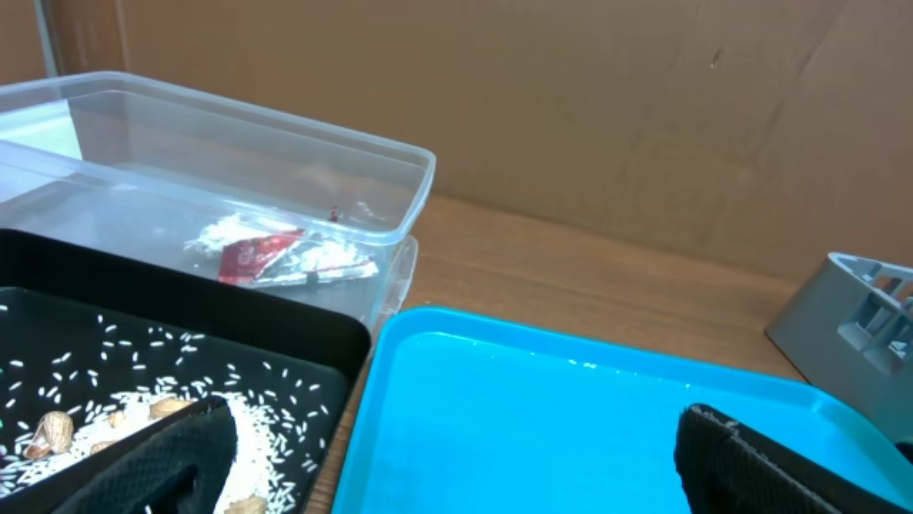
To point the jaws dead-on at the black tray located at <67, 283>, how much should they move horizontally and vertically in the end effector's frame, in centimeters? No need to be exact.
26 centimeters left / 8 centimeters down

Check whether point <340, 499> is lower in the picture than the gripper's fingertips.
yes

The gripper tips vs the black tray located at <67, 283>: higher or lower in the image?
lower

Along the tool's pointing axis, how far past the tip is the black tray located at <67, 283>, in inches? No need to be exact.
~8 inches

